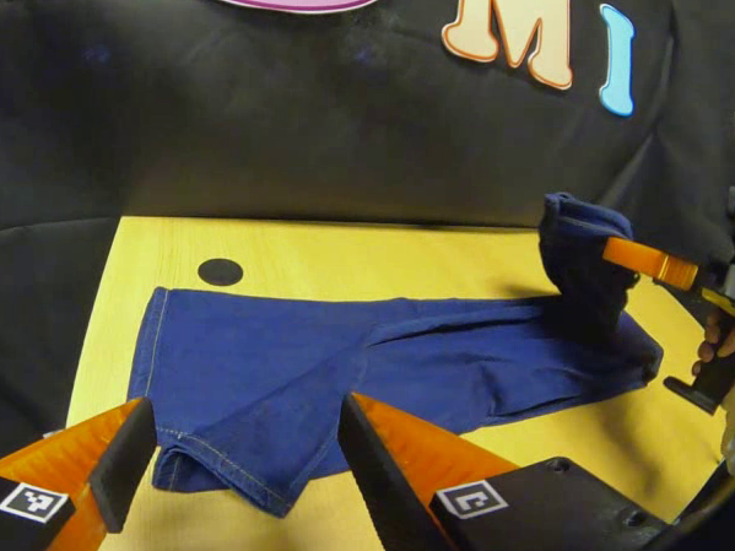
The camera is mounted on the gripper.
The distance from the surface at <221, 516> to the cuffs at <223, 481> is 3 centimeters.
The distance from the surface at <431, 7> to the surface at <488, 183> is 35 centimeters.
The distance from the surface at <302, 220> to the surface at <367, 76> is 26 centimeters.
The distance from the surface at <399, 206> to the surface at <512, 419> is 40 centimeters.
The surface at <431, 7> lies at roughly 39 centimeters from the camera.
In this photo, of the surface at <221, 516> and the surface at <512, 419>, the more distant one is the surface at <512, 419>.
The estimated depth of the cuffs at <223, 481> from the camera is 21 centimeters.
